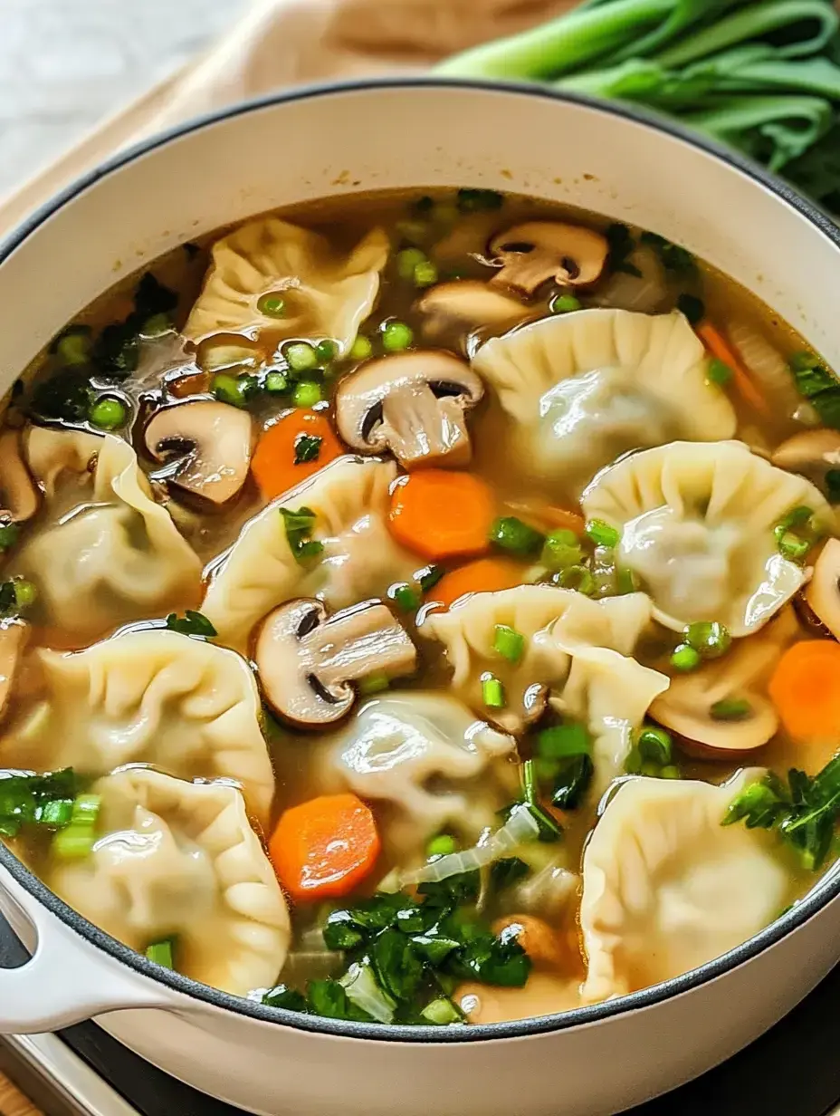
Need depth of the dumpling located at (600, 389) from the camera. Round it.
I'd estimate 0.57 meters.
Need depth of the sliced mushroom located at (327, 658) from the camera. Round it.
I'd estimate 0.52 meters.
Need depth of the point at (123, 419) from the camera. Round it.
I'd estimate 0.56 meters.
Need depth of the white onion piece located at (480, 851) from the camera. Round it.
I'd estimate 0.49 meters.
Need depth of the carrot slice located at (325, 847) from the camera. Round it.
I'd estimate 0.49 meters.
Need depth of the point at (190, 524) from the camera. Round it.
I'd estimate 0.55 meters.
